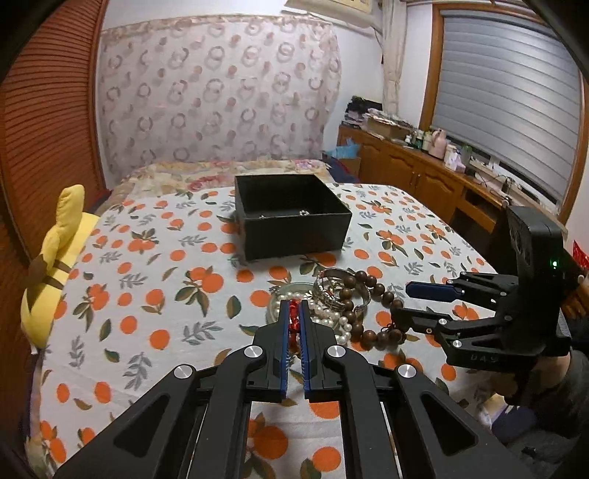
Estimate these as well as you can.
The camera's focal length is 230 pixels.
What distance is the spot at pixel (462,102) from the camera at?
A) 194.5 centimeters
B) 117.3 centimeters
B)
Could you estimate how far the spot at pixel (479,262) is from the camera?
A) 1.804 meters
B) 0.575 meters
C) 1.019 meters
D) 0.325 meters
D)
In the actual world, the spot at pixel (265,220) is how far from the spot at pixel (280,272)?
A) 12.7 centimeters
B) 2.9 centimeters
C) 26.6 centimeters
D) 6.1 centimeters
D)
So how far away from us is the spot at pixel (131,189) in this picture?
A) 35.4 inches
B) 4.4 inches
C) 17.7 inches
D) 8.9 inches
A)
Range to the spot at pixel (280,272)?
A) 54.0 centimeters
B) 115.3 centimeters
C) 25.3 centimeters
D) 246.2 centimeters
C)
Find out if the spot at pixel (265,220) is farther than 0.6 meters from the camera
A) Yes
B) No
B)
